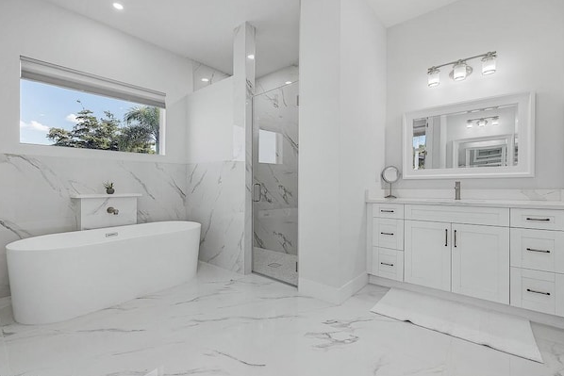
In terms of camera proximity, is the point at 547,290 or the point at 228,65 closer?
the point at 547,290

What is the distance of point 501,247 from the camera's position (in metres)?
2.11

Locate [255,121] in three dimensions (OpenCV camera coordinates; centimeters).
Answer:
(-33, -80, 325)

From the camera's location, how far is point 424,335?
1841 millimetres

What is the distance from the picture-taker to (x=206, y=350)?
1.62m

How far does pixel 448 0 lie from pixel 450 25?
234mm

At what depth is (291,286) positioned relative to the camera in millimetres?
2700

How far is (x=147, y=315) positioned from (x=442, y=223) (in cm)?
254

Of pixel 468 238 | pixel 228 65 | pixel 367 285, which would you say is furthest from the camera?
pixel 228 65

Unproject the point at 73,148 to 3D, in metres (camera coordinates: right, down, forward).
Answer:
(-2.23, -0.42, 2.83)

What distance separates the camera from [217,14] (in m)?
2.96

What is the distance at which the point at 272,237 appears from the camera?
372cm

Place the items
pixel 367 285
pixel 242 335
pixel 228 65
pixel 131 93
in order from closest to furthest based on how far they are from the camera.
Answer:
pixel 242 335 < pixel 367 285 < pixel 131 93 < pixel 228 65

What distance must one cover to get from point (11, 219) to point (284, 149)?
2826 mm

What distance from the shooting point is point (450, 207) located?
92.5 inches

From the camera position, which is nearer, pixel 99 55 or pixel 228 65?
pixel 99 55

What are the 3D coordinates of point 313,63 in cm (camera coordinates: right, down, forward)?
(28, -112, 246)

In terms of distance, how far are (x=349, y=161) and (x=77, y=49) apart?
308cm

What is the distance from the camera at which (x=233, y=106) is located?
323 centimetres

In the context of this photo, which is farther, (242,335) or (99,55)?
(99,55)

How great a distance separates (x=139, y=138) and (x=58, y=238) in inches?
60.5

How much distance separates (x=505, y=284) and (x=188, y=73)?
428cm

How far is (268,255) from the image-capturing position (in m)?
3.75
